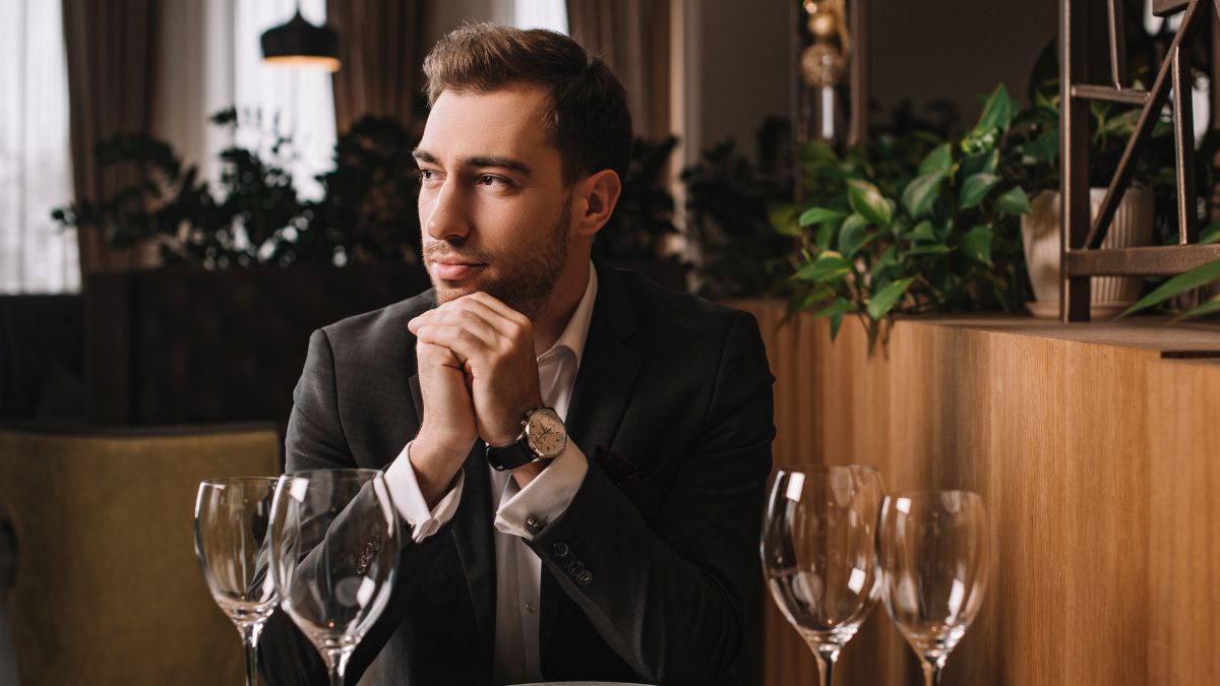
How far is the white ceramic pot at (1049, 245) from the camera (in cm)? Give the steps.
Edges: (1021, 237), (1152, 237)
Physical size ≈ 18.2 cm
Size in pixels = 1152 - 1021 = 131 px
Focal length ≈ 1180 px
Distance = focal length * physical size / size in pixels = 1180 * 18.2 / 131 = 163.9 cm
